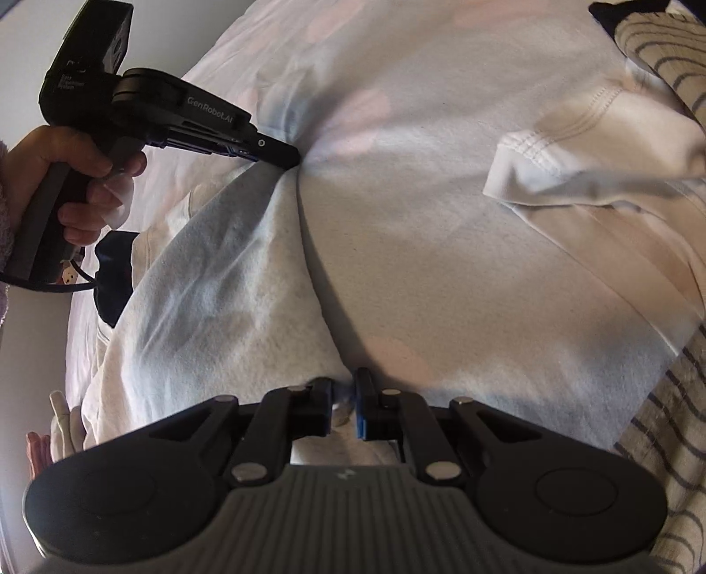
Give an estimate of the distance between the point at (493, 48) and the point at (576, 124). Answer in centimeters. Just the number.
10.8
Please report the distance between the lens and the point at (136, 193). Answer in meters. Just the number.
0.559
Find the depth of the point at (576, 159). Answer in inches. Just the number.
3.8
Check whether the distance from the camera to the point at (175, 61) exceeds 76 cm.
yes
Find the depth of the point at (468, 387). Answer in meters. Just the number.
0.134
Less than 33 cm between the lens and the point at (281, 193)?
yes
